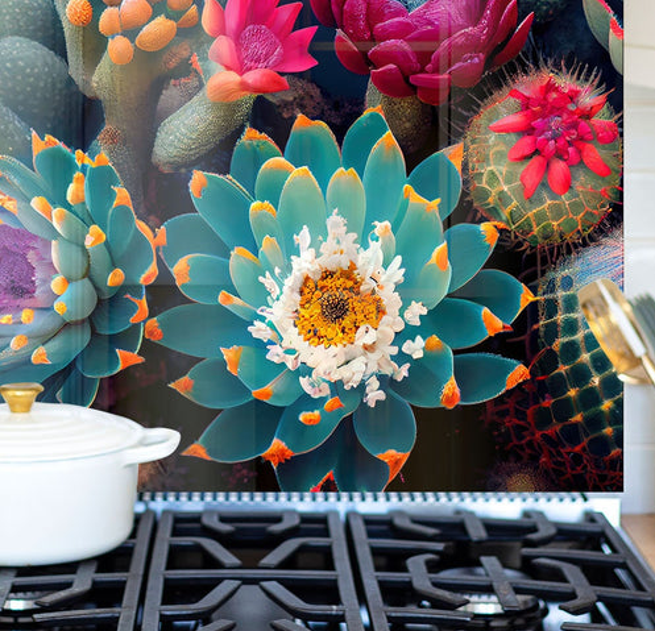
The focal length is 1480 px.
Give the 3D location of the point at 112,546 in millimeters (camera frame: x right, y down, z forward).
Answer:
(-259, 277, 1796)

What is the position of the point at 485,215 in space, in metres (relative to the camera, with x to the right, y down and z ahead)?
(0.22, -0.14, 2.09)

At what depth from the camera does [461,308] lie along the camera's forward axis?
2.10 meters

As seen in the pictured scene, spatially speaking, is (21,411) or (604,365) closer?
(21,411)

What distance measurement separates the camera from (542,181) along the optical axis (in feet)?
6.85

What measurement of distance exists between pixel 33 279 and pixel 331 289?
0.42 metres

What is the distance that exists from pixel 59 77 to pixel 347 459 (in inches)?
26.5

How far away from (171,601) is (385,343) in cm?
53

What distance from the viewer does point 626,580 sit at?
5.97ft

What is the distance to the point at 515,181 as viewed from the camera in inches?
82.0

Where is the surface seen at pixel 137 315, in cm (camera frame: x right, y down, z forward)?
(-27, 0, 208)

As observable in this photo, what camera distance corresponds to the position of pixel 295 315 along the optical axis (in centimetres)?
210

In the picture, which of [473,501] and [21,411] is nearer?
[21,411]

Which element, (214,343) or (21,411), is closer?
(21,411)

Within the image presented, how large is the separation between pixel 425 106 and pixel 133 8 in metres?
0.43

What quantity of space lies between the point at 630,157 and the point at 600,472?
449 millimetres

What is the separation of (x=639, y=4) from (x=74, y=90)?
77cm

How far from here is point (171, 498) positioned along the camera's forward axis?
2097 mm

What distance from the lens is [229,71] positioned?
2039 mm

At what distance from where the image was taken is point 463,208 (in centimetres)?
208

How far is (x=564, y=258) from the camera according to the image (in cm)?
211
